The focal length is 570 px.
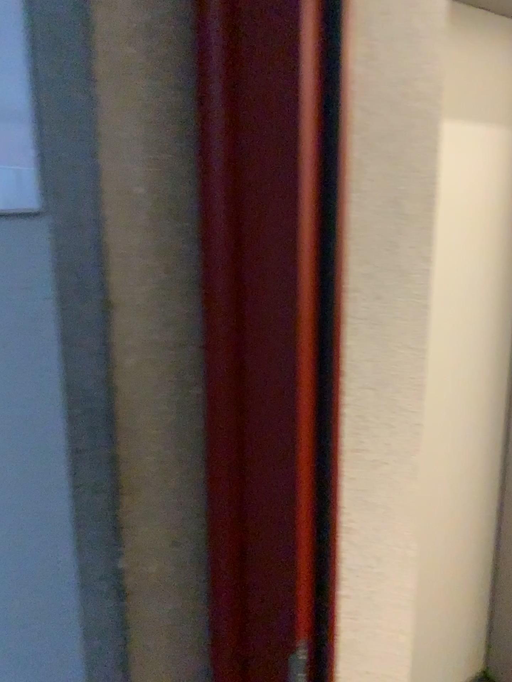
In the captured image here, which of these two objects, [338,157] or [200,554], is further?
[200,554]

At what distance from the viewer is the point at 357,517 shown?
0.71 meters

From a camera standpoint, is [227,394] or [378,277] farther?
[378,277]

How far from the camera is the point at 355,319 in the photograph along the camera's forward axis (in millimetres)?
608

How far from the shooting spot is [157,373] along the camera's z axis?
466 mm

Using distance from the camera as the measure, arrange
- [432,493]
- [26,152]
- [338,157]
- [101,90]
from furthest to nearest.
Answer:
[432,493] → [26,152] → [338,157] → [101,90]

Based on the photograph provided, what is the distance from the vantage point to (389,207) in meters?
0.67

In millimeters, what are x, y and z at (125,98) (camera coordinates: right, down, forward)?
(-101, -184, 443)

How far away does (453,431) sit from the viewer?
1628 mm

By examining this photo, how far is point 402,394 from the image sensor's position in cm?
74

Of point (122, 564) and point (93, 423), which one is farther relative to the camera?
point (122, 564)

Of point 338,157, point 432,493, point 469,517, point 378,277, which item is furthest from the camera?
point 469,517

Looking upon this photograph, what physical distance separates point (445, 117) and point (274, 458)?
1.15 metres

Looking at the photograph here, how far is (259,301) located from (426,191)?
0.35 metres

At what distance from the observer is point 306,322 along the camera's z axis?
1.65 feet

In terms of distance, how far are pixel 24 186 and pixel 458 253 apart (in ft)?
4.18

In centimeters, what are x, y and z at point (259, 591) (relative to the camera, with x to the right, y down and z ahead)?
(0, 25, 55)

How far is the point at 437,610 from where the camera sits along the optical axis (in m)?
1.65

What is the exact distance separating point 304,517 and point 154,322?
0.78 feet

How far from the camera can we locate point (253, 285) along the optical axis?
488 mm

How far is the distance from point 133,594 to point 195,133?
1.36 feet

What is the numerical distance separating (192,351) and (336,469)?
0.18m

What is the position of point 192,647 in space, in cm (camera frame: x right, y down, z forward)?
(-6, 29, 53)
